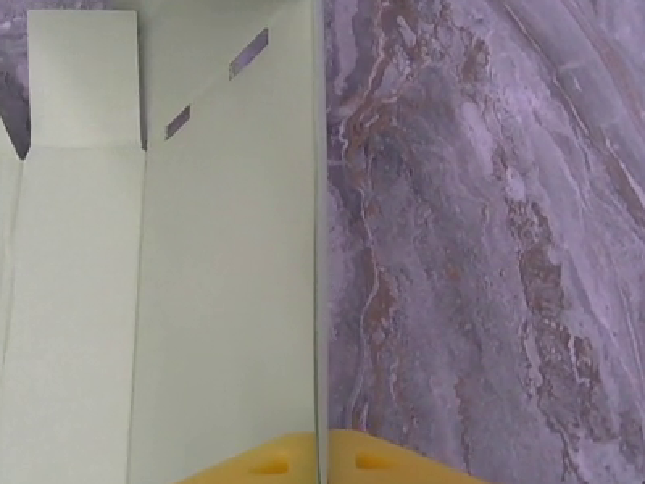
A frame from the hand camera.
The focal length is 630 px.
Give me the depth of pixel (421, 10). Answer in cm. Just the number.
32.0
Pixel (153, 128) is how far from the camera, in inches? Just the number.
7.8
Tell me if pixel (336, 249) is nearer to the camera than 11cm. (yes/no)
No
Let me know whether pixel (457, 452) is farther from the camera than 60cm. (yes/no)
No
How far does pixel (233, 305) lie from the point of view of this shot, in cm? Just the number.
13.2
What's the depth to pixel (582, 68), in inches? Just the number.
14.4
